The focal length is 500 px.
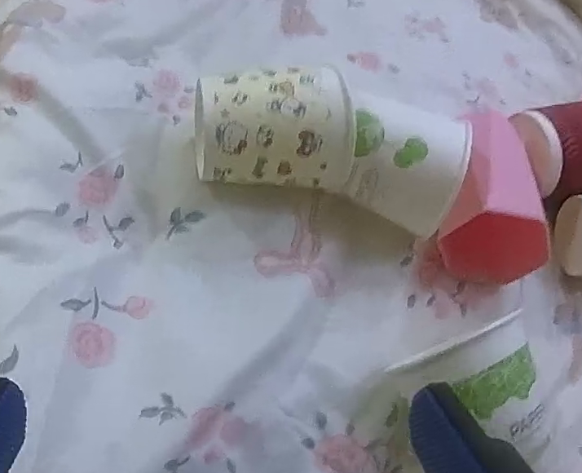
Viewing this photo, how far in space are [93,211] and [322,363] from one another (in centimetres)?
13.5

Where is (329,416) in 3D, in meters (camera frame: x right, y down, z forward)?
(0.020, 0.084, 0.225)

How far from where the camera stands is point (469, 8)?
0.432m

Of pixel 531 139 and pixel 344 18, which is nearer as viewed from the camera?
pixel 531 139

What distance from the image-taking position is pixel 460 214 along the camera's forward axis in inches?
10.03

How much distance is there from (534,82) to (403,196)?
10.14 inches

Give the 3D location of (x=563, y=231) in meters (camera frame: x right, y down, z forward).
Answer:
(0.190, -0.005, 0.311)

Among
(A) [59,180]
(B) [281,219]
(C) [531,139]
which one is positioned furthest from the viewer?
(C) [531,139]

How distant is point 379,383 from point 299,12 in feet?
0.874

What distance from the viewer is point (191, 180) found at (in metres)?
0.263

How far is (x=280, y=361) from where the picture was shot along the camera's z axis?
0.753ft

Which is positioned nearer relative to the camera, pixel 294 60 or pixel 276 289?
pixel 276 289

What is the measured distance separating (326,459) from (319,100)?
167mm

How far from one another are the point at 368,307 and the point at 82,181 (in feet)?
0.524

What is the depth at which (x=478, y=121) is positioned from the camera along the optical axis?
29.7 cm

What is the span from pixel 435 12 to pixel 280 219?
0.277 meters

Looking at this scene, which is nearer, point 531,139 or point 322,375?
point 322,375

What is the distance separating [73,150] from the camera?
9.24 inches

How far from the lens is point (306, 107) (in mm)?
230

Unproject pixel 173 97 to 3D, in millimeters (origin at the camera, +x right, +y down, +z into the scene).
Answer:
(-67, -82, 281)

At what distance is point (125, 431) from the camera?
182 millimetres

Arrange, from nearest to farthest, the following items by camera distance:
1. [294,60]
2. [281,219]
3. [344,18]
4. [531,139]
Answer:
[281,219] → [531,139] → [294,60] → [344,18]

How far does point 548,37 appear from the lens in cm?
43.5
